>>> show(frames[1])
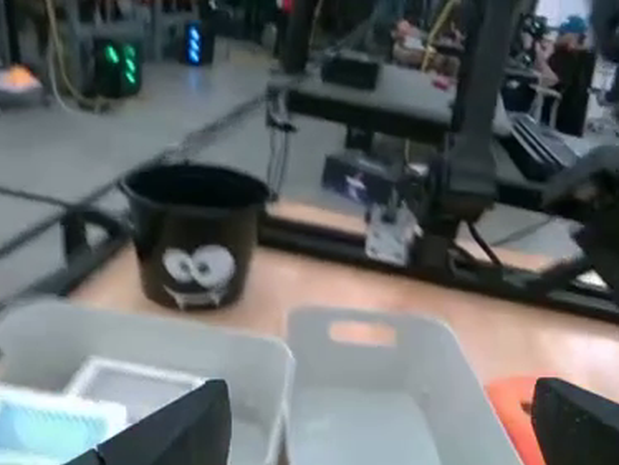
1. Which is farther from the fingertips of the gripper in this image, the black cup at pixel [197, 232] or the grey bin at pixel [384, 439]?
black cup
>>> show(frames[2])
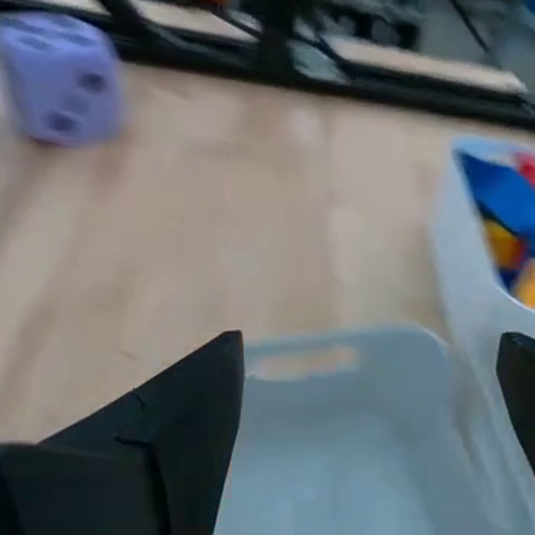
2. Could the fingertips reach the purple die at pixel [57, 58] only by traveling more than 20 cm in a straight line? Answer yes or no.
yes
